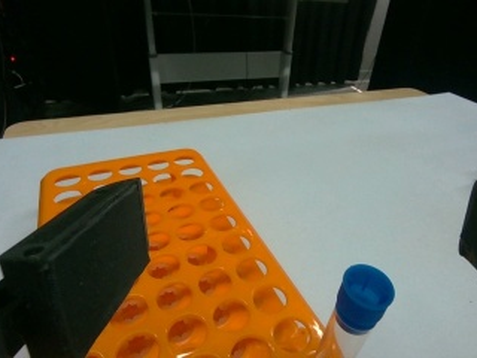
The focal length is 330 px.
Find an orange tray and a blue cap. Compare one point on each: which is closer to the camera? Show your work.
Orange tray: at (213, 303), depth: about 16.9 cm
Blue cap: at (365, 294), depth: about 10.0 cm
Depths: 10.0 < 16.9
Answer: blue cap
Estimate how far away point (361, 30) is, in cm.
256.6
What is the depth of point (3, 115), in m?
1.19
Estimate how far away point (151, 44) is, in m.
1.56
